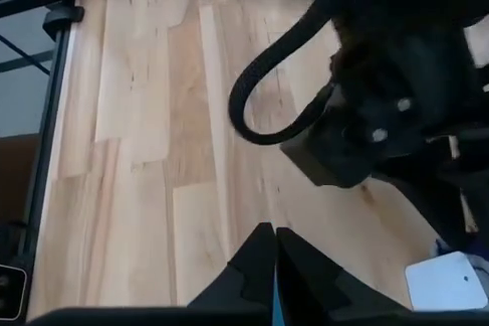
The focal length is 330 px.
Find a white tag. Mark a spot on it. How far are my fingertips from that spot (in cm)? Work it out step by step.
Where the fingertips would meet: at (276, 239), depth ~ 10.9 cm
White tag: at (445, 286), depth ~ 21.9 cm
Forward = object depth - fingertip depth = 21.9 - 10.9 = 11.0 cm
Right of the fingertips ~ 12.6 cm
Down from the fingertips ~ 5.1 cm
Distance = sqrt(forward**2 + right**2 + down**2) = sqrt(11.0**2 + 12.6**2 + 5.1**2) = 17.5 cm
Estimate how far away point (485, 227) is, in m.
0.187
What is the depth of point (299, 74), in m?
0.346
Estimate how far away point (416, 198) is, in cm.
21.8
